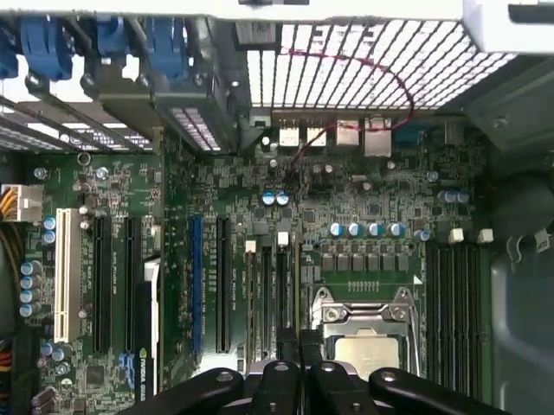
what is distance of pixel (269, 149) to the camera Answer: Roughly 0.236 m from the viewpoint.
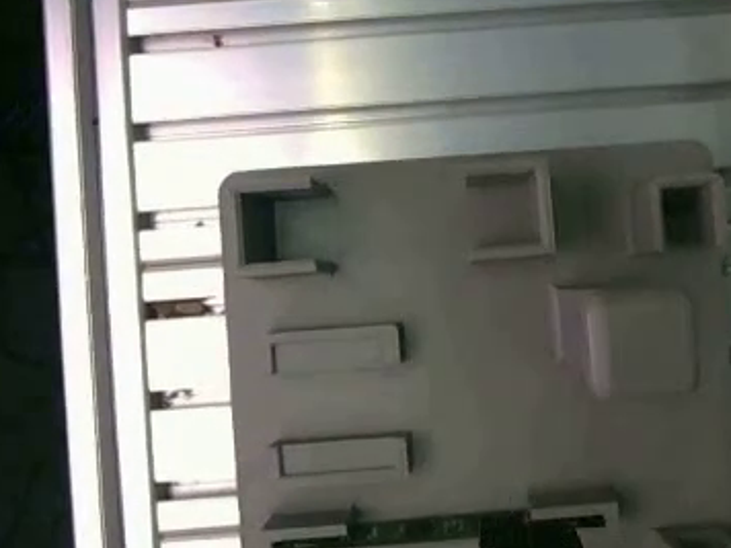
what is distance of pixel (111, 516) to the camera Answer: Roughly 0.379 m from the viewpoint.
